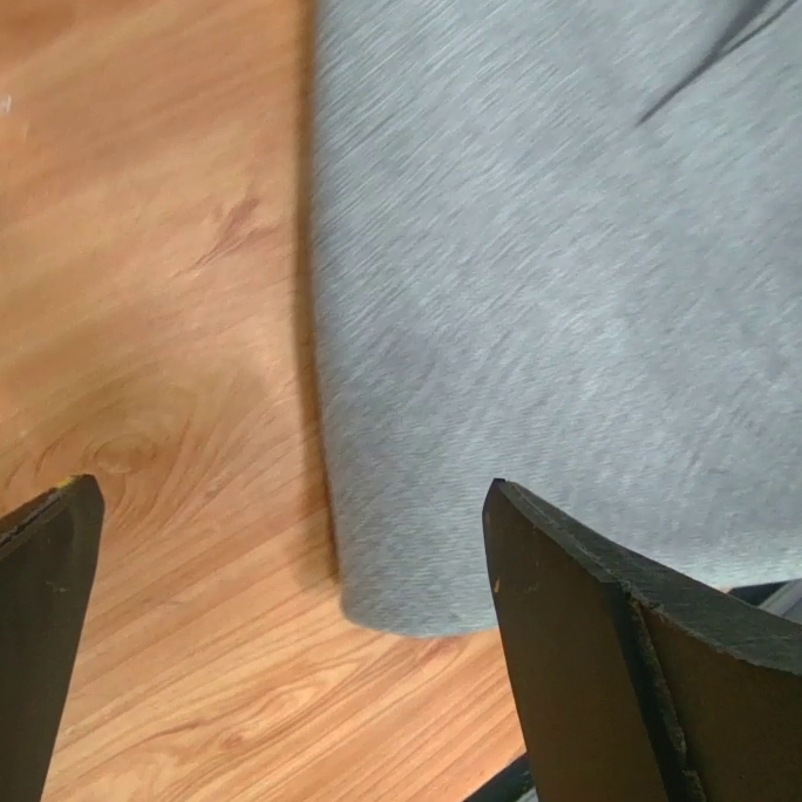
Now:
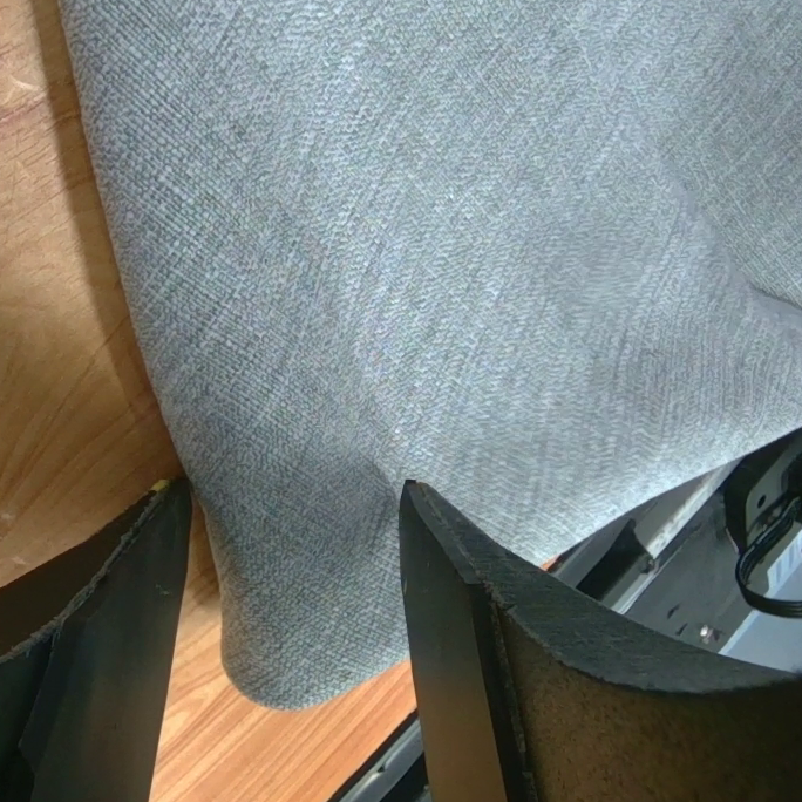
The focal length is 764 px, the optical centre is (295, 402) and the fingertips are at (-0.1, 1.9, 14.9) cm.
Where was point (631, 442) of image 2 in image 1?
[692, 529]
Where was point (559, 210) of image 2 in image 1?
[649, 347]
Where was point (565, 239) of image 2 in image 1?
[652, 370]
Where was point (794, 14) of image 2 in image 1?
out of view
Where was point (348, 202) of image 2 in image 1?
[488, 300]
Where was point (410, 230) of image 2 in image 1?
[531, 330]
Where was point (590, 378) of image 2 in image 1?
[662, 476]
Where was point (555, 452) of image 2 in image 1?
[631, 516]
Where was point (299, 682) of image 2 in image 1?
[418, 613]
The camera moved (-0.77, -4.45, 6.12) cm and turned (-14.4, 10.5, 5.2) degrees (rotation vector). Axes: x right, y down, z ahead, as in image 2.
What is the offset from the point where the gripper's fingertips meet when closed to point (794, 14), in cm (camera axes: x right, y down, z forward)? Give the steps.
Match in image 1: out of view, so can't triangulate
Estimated depth ≈ 19.9 cm
Right of the camera ≈ 13.2 cm
Down from the camera ≈ -10.3 cm
From the fingertips = (right, down, depth) - fingertips = (13.2, -10.3, 19.9) - (-0.1, 1.9, 14.9) = (13.3, -12.2, 5.0) cm
Is that point where the fingertips would close? no
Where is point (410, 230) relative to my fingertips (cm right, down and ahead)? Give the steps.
Match in image 1: (531, 330)
Lens distortion: small
Corrected for the turn = (531, 330) rotated by (14.4, -10.5, -5.2) degrees = (377, 118)
Parallax in y = 118 - 230 = -112 px
Pixels from centre = 118 - 402 = -284 px
Depth = (focal length * move down - pixels from centre * move ahead) / parallax = (764 * (-4.45) - (-284) * 6.12) / (-112) = (-3399.8 - (-1738.08)) / (-112) = -1661.72 / (-112) = 14.8 cm
Right of the camera = (x - centre x) * depth / focal length = (410 - 295) * 14.8 / 764 = 2.2 cm
Down from the camera = (y - centre y) * depth / focal length = (230 - 402) * 14.8 / 764 = -3.3 cm
From the fingertips = (right, down, depth) - fingertips = (2.2, -3.3, 14.8) - (-0.1, 1.9, 14.9) = (2.3, -5.2, -0.1) cm
Is that point where the fingertips would close? no
